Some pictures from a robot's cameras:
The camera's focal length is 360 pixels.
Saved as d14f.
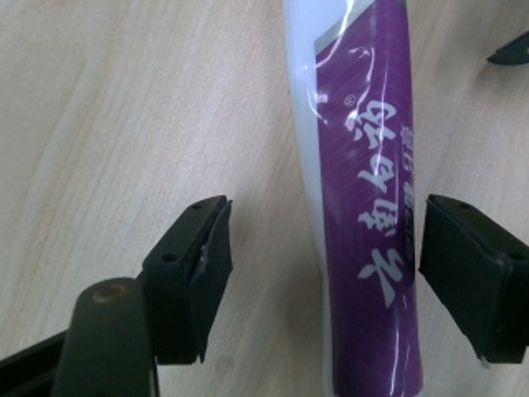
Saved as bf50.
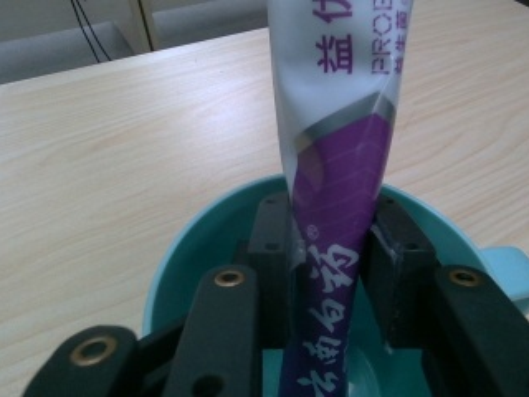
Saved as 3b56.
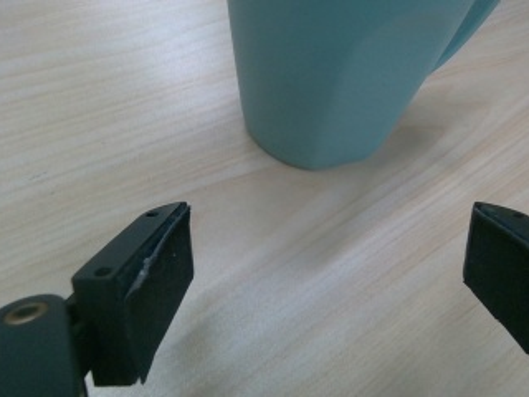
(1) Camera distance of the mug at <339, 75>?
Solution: Around 11.1cm.
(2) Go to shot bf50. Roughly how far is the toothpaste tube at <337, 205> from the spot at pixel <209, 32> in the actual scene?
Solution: Around 167.0cm.
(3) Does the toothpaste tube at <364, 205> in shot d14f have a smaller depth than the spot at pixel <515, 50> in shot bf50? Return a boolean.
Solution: True
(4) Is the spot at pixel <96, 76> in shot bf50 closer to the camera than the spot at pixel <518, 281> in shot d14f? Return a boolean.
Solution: False
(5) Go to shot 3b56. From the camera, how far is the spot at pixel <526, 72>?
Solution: Around 21.3cm.
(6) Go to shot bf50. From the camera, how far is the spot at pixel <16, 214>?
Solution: Around 22.7cm.
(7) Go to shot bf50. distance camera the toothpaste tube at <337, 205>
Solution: Around 7.9cm.
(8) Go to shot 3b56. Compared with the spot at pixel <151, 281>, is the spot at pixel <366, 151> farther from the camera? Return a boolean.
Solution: True
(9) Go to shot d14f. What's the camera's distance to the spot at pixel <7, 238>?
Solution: Around 12.1cm.
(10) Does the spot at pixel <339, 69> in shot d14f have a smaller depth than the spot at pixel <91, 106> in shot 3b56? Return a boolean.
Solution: True
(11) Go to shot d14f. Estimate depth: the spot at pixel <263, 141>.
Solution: Around 12.1cm.
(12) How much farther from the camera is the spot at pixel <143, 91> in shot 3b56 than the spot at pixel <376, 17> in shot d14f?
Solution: 8.5cm.
